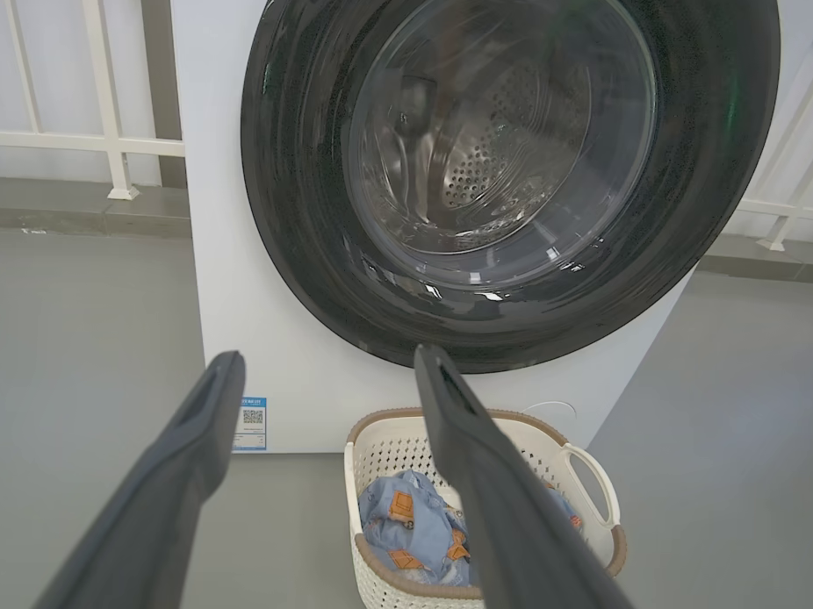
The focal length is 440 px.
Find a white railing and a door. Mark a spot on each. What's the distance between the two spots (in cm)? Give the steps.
White railing: pixel (107, 90), depth ~ 105.2 cm
Door: pixel (307, 241), depth ~ 41.4 cm
Difference across the image ~ 70.5 cm
Depth difference = 105.2 - 41.4 = 63.8 cm
Distance = sqrt(difference across the image**2 + depth difference**2) = sqrt(70.5**2 + 63.8**2) = 95.1 cm
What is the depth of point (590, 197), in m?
0.468
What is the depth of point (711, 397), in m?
0.847
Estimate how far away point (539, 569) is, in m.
0.061
